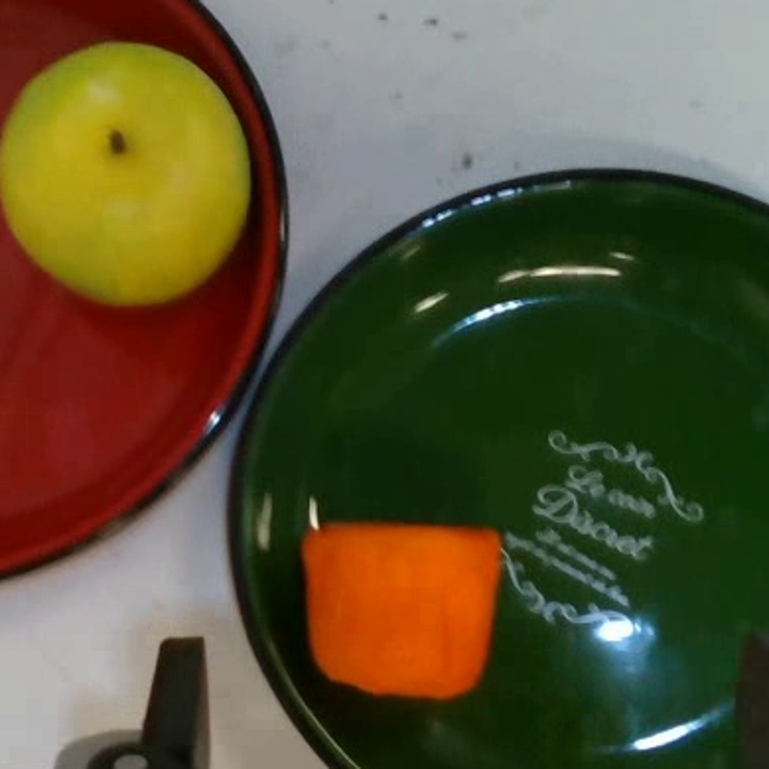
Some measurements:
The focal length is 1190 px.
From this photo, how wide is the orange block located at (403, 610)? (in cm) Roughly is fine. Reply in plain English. The orange block located at (403, 610) is roughly 6 centimeters across.
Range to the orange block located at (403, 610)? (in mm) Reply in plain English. The distance between the lens and the orange block located at (403, 610) is 346 millimeters.
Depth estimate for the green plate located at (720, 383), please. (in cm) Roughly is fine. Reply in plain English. From where the picture was taken, the green plate located at (720, 383) is about 40 centimeters away.
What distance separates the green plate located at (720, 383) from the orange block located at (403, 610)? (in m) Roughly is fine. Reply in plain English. In the real scene, the green plate located at (720, 383) and the orange block located at (403, 610) are separated by 0.14 meters, point to point.
